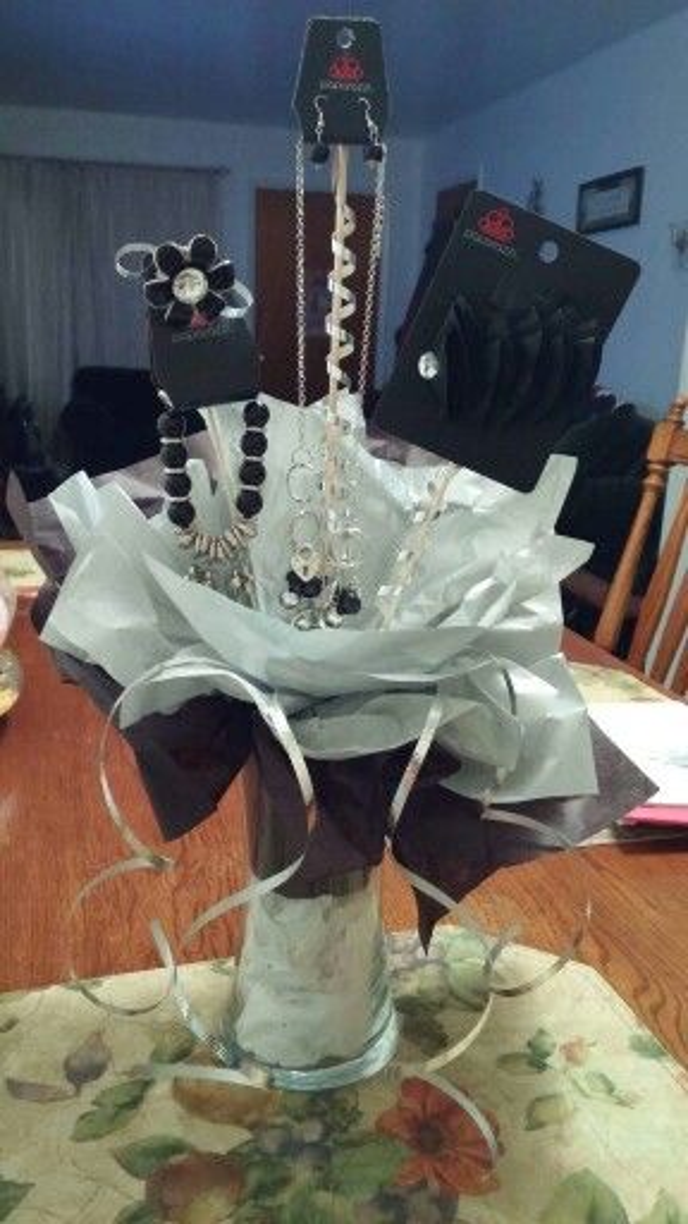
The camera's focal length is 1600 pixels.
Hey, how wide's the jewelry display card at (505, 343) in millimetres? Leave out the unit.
152
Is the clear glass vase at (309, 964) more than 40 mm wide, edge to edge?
Yep.
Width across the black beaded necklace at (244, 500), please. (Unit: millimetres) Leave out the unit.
60
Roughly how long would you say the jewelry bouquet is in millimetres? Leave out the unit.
657
